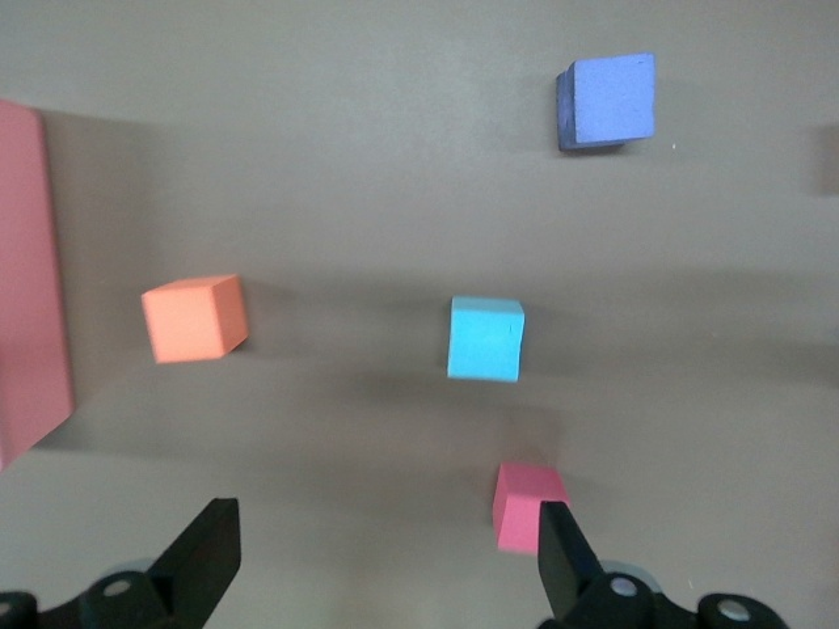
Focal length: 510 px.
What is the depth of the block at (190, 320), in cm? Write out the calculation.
Physical span: about 8.4 cm
Opposite edges: (148, 328), (244, 311)
Span in the image = sqrt((244 - 148)^2 + (328 - 311)^2) = 97 px
Depth = focal length * physical span / span in the image = 510 * 8.4 / 97 = 44.2 cm
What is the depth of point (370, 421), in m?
0.515
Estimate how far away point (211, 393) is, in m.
0.513
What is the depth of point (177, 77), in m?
0.436
